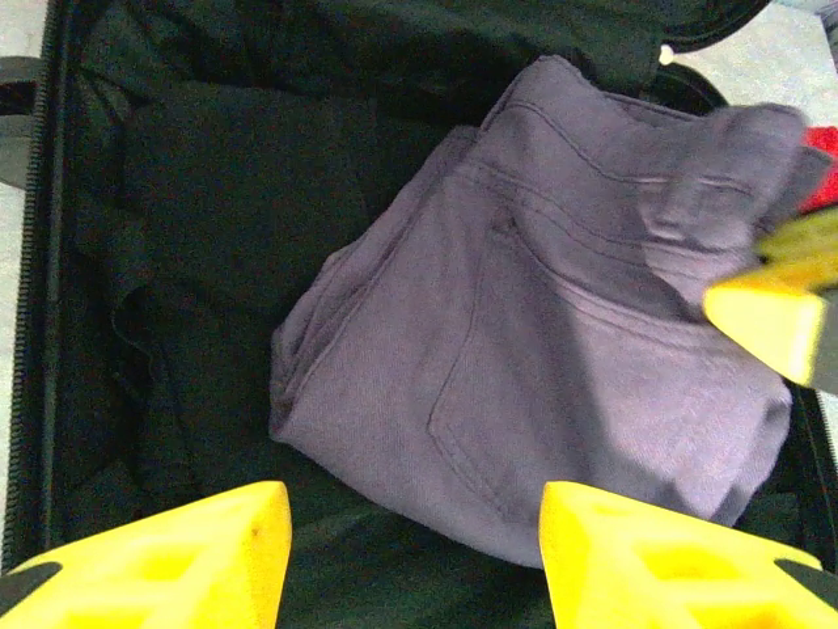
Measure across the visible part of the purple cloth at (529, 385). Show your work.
True size ≈ 22.9 cm
Edges: (493, 555), (594, 89)
Apparent size = sqrt((594 - 493)^2 + (555 - 89)^2) = 477 px
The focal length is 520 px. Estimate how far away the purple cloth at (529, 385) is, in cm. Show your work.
Distance = focal length * true size / apparent size = 520 * 22.9 / 477 = 25.0 cm
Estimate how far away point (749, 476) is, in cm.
21.7
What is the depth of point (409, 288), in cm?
23.5
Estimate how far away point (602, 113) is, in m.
0.243
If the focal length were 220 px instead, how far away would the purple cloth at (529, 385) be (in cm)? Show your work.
Distance = focal length * true size / apparent size = 220 * 22.9 / 477 = 10.6 cm
